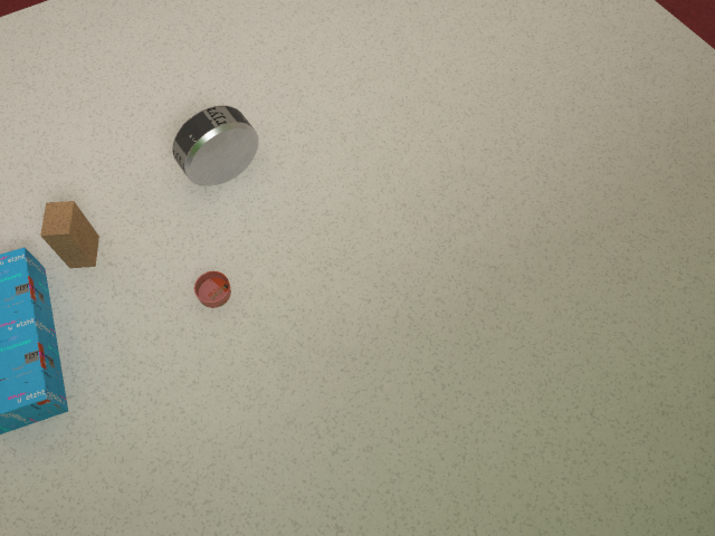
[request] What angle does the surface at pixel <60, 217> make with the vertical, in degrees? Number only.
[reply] 90
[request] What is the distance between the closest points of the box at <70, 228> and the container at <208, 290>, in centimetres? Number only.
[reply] 11
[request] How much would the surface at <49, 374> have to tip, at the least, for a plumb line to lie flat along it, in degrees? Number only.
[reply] 0
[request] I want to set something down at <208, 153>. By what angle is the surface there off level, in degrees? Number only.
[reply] 90
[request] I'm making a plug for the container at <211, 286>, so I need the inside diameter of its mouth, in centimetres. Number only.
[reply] 3
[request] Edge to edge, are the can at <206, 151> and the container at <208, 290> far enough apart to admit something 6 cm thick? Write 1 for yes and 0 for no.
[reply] 1
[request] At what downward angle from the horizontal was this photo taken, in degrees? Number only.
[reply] 63
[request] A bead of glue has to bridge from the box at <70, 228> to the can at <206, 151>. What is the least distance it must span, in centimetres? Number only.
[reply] 10
